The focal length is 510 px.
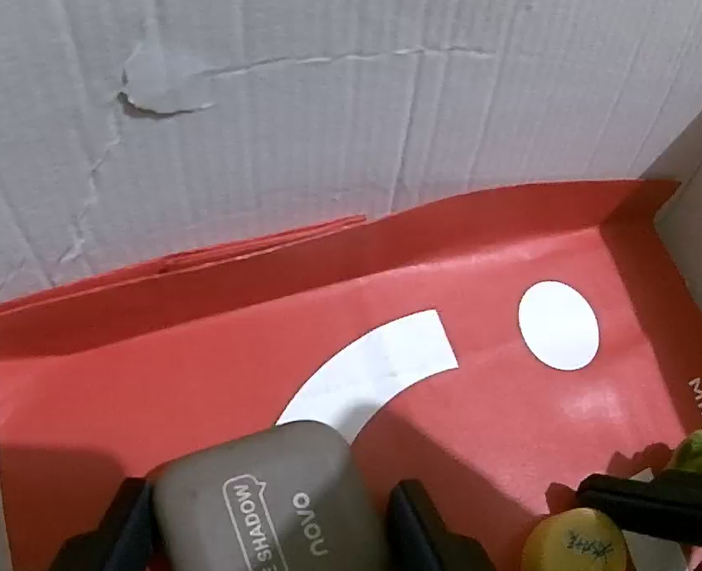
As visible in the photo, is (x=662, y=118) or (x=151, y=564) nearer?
(x=151, y=564)

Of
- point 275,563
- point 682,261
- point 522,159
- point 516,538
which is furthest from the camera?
point 682,261

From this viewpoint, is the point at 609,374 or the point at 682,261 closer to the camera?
the point at 609,374

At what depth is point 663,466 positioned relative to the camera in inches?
5.52

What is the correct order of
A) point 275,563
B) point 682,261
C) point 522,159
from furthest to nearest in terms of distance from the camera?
point 682,261 > point 522,159 > point 275,563

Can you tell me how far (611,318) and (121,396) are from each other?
0.164 metres

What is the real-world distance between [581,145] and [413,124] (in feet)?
0.210

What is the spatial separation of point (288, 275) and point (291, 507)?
0.066 metres

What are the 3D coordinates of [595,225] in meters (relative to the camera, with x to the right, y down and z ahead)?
(0.097, -0.026, 0.184)

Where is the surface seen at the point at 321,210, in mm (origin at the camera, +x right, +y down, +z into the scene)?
(-7, -20, 133)

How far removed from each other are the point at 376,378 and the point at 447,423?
0.024m

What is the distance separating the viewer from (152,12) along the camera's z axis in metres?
0.076

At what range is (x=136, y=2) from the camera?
0.073 m

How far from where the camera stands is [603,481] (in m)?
0.121

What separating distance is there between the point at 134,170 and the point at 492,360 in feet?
0.373

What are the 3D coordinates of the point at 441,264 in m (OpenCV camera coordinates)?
(0.030, -0.007, 0.164)

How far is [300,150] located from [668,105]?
12.8 centimetres

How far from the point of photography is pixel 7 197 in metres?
0.088

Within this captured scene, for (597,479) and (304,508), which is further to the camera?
(597,479)

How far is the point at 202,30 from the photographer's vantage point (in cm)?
8.4

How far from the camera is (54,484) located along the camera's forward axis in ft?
0.359

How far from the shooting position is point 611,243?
0.184 m

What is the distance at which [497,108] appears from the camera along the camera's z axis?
0.414ft
